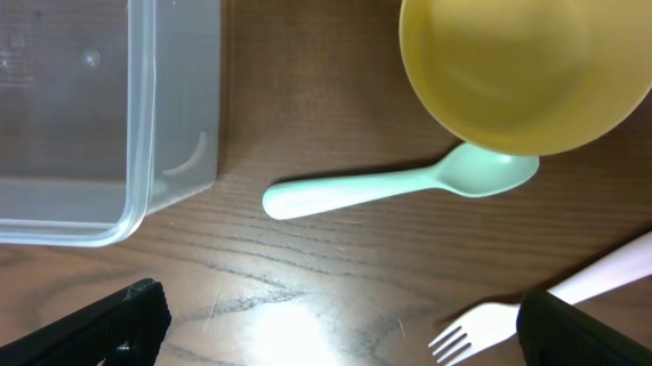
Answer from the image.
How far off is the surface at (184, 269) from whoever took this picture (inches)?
About 9.7 in
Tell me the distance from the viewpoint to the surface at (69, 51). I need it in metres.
About 0.241 m
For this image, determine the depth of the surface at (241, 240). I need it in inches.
About 9.4 in
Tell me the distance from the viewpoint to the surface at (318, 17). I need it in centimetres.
About 22.0 cm
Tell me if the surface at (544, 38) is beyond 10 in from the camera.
No
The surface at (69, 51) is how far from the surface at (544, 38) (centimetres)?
About 29.1 cm
